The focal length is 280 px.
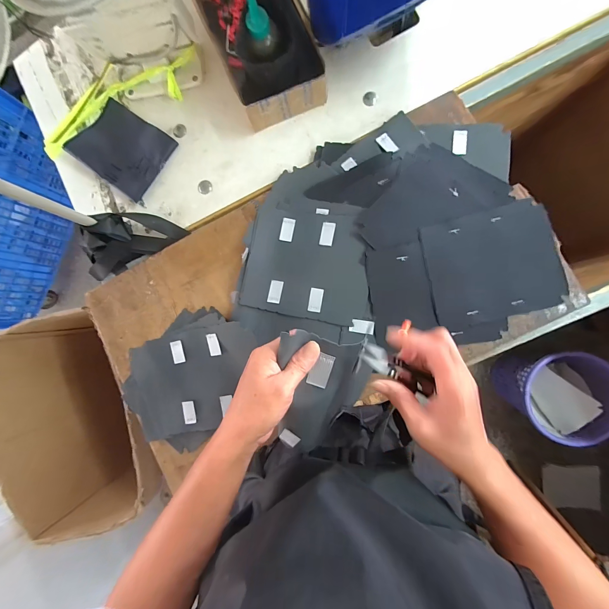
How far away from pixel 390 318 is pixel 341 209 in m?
0.188

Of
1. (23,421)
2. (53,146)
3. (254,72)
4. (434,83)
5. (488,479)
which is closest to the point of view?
(488,479)

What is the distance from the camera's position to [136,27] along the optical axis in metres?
0.468

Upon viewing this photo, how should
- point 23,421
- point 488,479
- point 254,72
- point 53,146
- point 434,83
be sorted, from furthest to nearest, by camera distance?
point 23,421 → point 53,146 → point 434,83 → point 254,72 → point 488,479

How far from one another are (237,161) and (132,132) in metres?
0.195

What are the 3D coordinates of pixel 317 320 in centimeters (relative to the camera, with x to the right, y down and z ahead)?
(2.2, 2.6, 45.6)

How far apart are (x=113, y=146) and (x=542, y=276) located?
2.480ft

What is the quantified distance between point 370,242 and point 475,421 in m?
0.277

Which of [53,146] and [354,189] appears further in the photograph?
[53,146]

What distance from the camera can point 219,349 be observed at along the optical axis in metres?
0.470

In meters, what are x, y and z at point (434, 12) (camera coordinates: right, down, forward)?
(0.221, -0.499, 0.485)

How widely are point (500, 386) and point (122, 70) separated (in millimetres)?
1588

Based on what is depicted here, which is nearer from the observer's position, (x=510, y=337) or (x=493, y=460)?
(x=493, y=460)

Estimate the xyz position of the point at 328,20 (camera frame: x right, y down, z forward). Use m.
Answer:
(0.033, -0.388, 0.388)

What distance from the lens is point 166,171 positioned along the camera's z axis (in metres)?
0.514

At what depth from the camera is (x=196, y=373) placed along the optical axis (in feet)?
1.568

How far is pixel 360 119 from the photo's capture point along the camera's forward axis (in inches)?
19.13

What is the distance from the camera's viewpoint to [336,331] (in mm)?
455

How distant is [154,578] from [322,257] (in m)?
0.399

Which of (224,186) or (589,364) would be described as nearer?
(224,186)

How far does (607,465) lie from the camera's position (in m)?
1.089

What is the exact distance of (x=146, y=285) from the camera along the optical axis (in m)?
0.506

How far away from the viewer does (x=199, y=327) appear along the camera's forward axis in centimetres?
47.5
